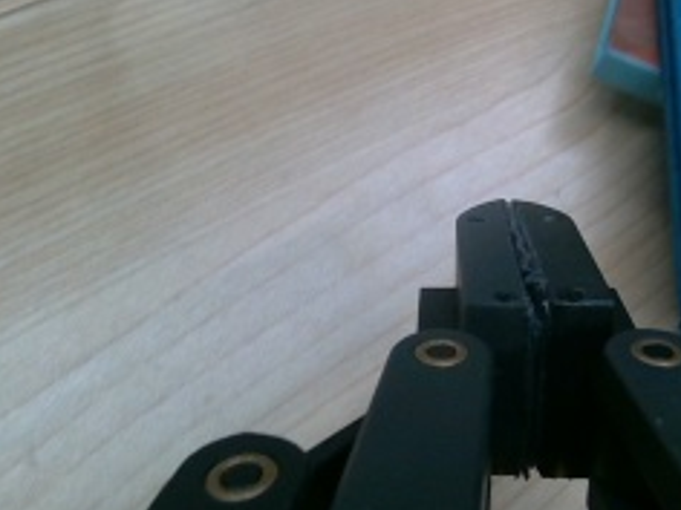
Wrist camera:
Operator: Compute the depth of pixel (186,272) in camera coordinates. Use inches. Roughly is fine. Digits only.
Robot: 5
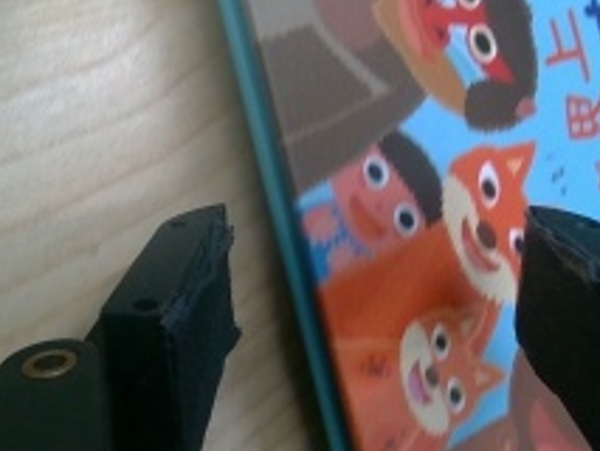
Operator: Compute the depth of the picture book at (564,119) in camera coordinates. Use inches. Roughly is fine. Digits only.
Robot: 5
